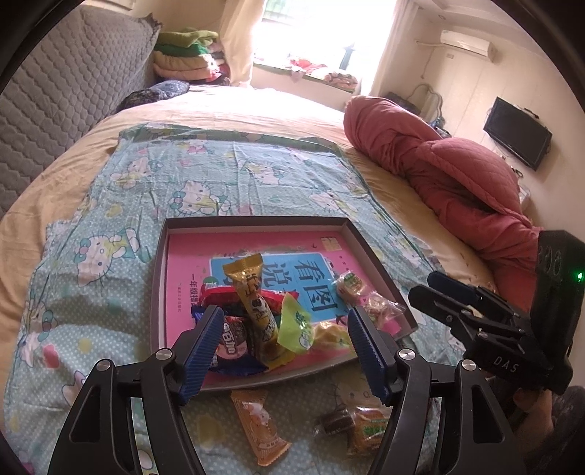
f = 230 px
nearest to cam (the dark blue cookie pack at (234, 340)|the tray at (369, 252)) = the dark blue cookie pack
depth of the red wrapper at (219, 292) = 22 cm
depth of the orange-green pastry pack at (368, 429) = 16 cm
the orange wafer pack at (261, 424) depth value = 15 cm
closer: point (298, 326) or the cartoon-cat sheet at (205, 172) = point (298, 326)
